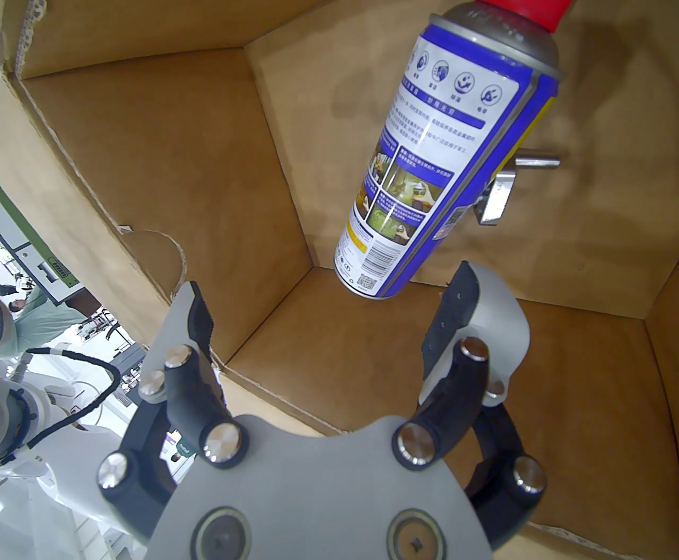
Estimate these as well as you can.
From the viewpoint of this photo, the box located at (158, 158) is 15.4 centimetres away.
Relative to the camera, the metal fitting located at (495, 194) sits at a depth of 14.5 centimetres.
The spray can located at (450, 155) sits 10.9 centimetres from the camera.
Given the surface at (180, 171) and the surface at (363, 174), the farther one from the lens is the surface at (363, 174).
